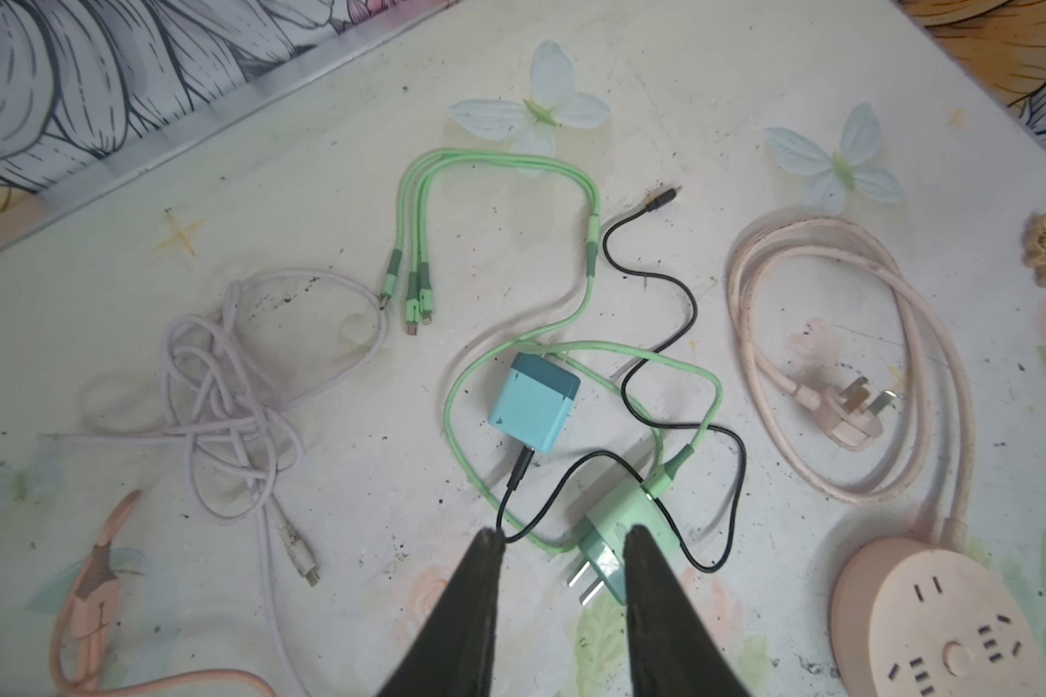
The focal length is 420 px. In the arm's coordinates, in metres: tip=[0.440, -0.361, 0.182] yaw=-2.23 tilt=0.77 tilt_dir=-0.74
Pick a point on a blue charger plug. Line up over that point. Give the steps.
Blue charger plug: pixel (533, 401)
Going straight down, the gripper lands at: (538, 492)
Gap right in the picture ≈ -0.004 m
Gap up in the picture ≈ 0.048 m
Picture right, in the arm's axes = (cos(yaw), sin(yaw)) = (cos(-2.23), sin(-2.23)) = (-0.612, -0.790)
Picture up, in the arm's axes = (-sin(yaw), cos(yaw)) = (0.790, -0.612)
Move = gap right * picture right + gap up * picture up = -0.004 * (-0.612, -0.790) + 0.048 * (0.790, -0.612) = (0.040, -0.026) m
Target = tip + move = (0.440, -0.361) + (0.040, -0.026) = (0.480, -0.387) m
Length of the move = sqrt(0.040^2 + (-0.026)^2) = 0.048 m
Lined up to begin with (within 0.02 m)? 0.048 >= 0.02, so no
